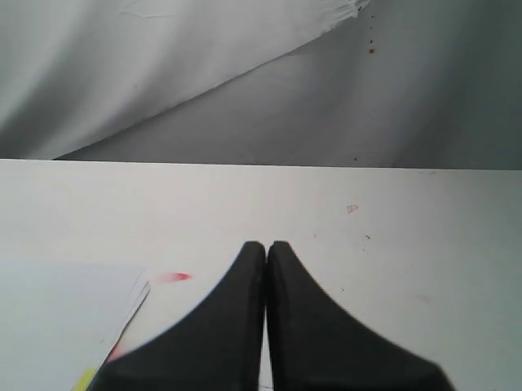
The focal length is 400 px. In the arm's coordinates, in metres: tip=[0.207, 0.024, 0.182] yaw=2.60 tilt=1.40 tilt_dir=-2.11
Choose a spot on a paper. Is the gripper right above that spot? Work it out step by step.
Paper: pixel (57, 318)
Going straight down, the gripper lands: below the image
Offset right in the image ≈ -0.203 m
Offset up in the image ≈ 0.190 m
Image right, in the arm's axes = (cos(yaw), sin(yaw)) = (cos(2.60), sin(2.60)) = (-0.857, 0.516)
Image up, in the arm's axes = (-sin(yaw), cos(yaw)) = (-0.516, -0.857)
Move = offset right × image right + offset up × image up = -0.203 × (-0.857, 0.516) + 0.190 × (-0.516, -0.857) = (0.076, -0.268) m
Goal = tip + move = (0.207, 0.024) + (0.076, -0.268) = (0.283, -0.244) m
Distance to move = √(0.076² + (-0.268)²) = 0.279 m
Lined up (within 0.02 m)? 0.279 ≥ 0.02, so no
